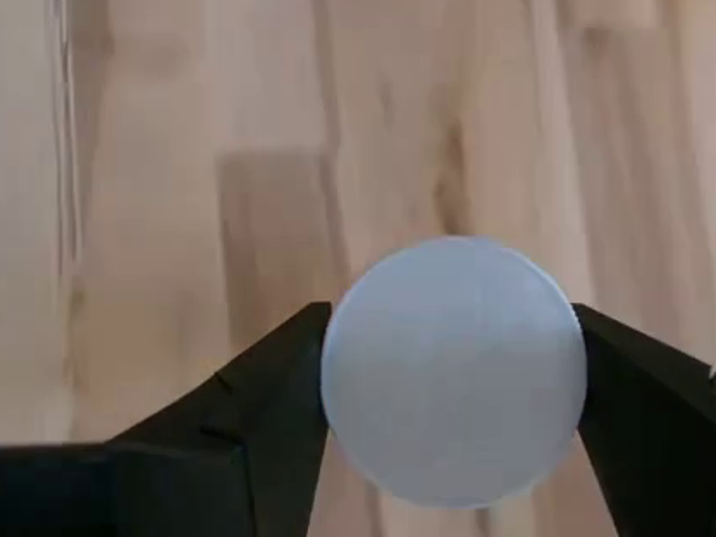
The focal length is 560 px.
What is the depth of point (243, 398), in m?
0.069
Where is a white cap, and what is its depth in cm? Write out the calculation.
Pixel: (455, 364)
Edges: (322, 372), (586, 372)
Span in the image = 586 - 322 = 264 px
Physical span ≈ 4.3 cm
Distance from the camera = focal length * physical span / span in the image = 560 * 4.3 / 264 = 9.1 cm
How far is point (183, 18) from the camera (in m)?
0.191
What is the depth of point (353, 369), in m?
0.089
